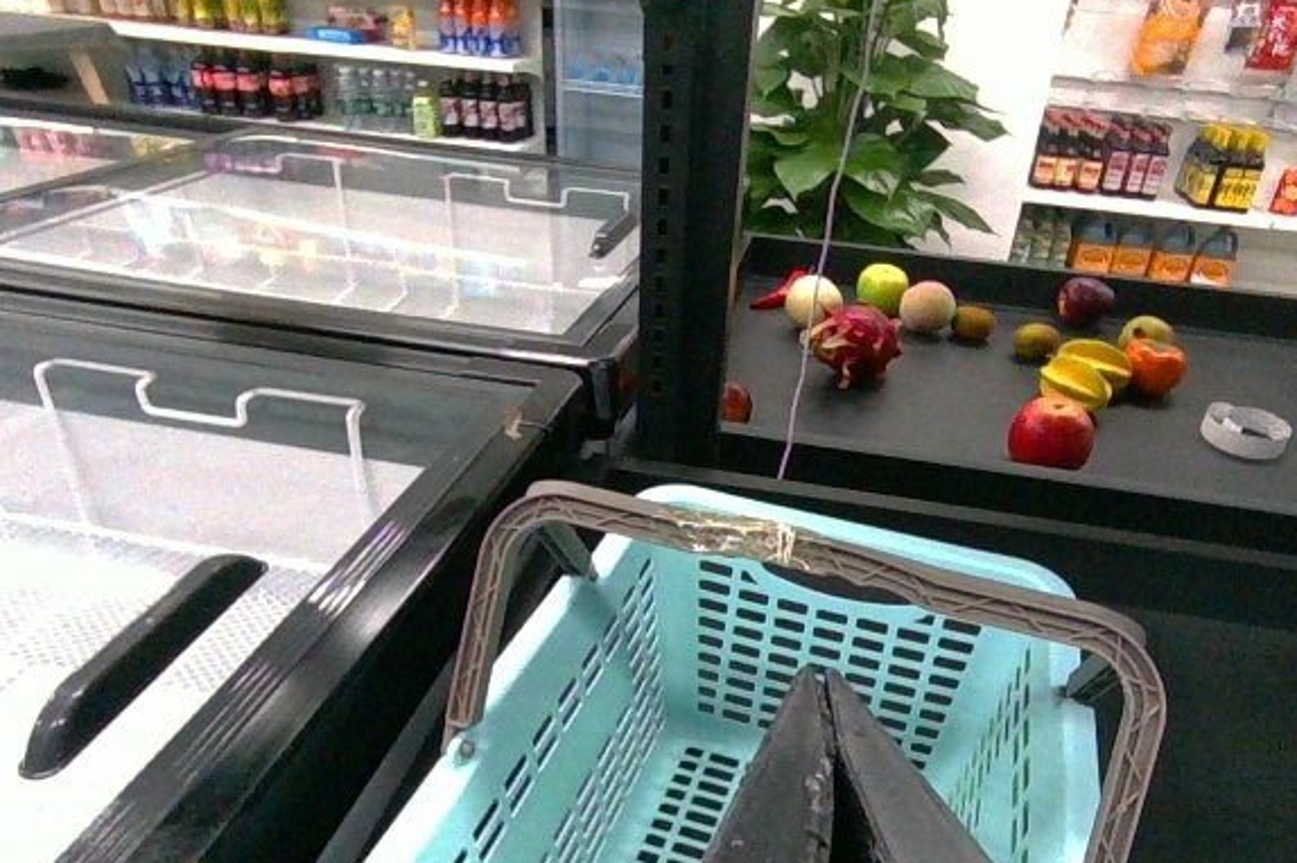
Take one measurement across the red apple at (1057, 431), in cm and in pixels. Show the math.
Physical size ≈ 9.2 cm
Edges: (1012, 425), (1092, 437)
Size in the image = √((1092 − 1012)² + (437 − 425)²) = 81 px
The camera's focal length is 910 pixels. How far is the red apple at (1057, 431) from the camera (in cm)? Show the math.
Depth = focal length × physical size ÷ size in the image = 910 × 9.2 ÷ 81 = 103.4 cm
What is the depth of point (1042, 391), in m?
1.258
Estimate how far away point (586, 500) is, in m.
0.383
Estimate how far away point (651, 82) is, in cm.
71.1
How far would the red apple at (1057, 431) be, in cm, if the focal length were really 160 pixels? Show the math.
Depth = focal length × physical size ÷ size in the image = 160 × 9.2 ÷ 81 = 18.2 cm
